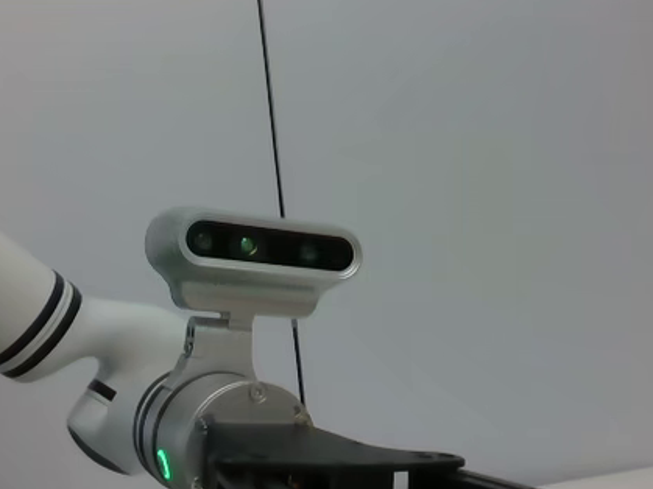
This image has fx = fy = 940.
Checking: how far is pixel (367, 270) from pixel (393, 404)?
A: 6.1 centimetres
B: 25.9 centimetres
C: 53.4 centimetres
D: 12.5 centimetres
D
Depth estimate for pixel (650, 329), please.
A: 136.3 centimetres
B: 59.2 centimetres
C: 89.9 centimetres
C
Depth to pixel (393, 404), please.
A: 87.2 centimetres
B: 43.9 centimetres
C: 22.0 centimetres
A
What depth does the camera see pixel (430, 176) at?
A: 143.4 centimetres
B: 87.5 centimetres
B
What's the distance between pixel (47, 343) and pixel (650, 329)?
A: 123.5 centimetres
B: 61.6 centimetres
B
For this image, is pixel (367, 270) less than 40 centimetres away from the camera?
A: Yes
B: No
B
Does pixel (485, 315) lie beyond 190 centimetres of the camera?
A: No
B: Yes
A
